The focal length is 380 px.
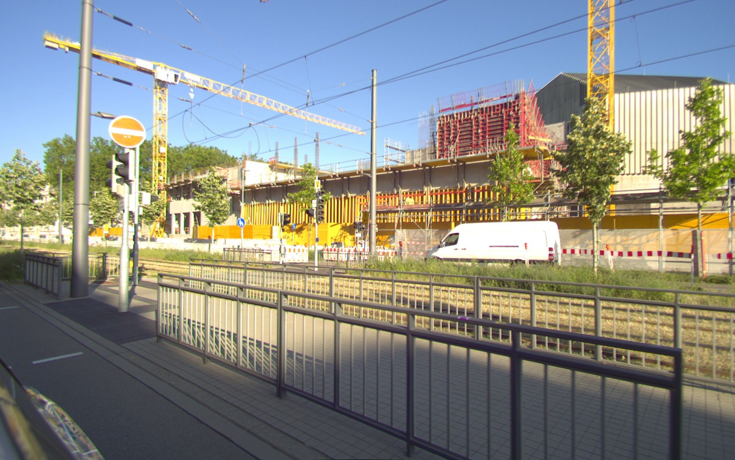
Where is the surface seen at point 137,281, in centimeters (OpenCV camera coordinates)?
(-667, 154, 1135)

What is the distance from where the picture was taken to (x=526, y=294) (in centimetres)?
1184

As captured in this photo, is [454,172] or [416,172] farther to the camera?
[416,172]

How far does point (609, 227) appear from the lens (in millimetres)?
21952

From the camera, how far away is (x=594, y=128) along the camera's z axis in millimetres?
11978

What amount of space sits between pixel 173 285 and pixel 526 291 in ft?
33.3

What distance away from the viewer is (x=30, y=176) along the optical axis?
770 inches

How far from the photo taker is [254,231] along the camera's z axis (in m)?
35.8

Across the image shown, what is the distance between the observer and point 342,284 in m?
12.5

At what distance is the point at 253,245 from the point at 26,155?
482 inches

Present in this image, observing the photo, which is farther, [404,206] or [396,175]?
[396,175]

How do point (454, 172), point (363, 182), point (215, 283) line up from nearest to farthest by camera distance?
point (215, 283), point (454, 172), point (363, 182)

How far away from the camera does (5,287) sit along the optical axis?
33.4 ft

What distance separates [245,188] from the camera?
160ft

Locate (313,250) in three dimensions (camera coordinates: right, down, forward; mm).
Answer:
(-4055, 1774, 32021)

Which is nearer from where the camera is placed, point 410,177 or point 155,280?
point 155,280

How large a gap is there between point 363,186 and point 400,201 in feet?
28.4

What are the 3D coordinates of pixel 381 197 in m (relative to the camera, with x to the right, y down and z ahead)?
(1.80, -2.86, 35.70)

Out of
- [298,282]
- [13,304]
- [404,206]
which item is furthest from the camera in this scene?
[404,206]

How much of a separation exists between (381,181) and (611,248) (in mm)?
20172

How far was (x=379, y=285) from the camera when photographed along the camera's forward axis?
11863 millimetres

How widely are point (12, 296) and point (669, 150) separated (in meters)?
24.6

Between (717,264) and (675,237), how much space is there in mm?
2068
